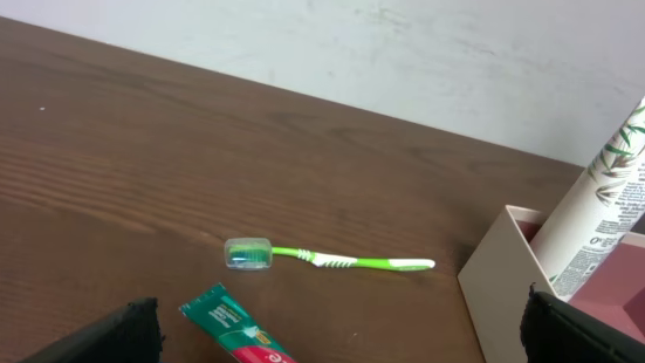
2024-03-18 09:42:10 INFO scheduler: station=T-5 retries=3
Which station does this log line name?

The log line names station T-5.

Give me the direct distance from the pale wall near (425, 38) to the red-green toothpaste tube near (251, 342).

~48.1 centimeters

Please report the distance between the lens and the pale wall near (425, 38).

It's roughly 55.1 centimeters from the lens.

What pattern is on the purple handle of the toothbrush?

The handle is green and white, not purple.

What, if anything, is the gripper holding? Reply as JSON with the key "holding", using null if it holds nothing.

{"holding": null}

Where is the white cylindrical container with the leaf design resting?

In the open box on the right

